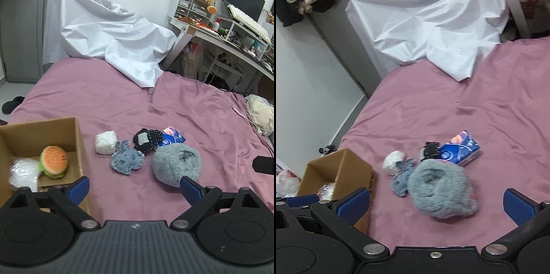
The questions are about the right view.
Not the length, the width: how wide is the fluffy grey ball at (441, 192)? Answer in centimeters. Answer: About 8.5 cm.
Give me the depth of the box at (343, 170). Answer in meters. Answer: About 0.350 m.
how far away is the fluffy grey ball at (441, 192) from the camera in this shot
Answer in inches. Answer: About 10.2 in.
